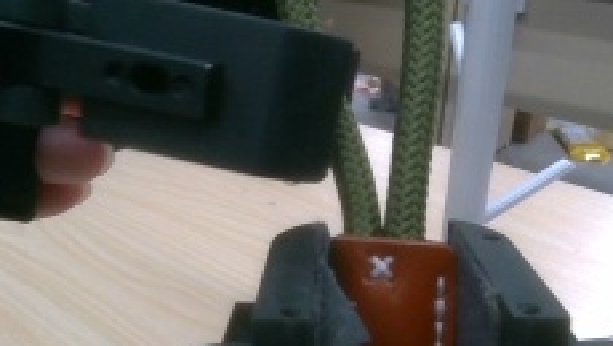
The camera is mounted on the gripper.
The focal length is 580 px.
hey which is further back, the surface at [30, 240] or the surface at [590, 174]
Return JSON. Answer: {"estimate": "surface at [590, 174]"}
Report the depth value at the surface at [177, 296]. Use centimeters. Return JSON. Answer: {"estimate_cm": 35.0}
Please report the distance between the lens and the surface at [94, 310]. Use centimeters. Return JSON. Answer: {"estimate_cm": 33.8}
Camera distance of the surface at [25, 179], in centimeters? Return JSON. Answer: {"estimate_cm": 15.0}
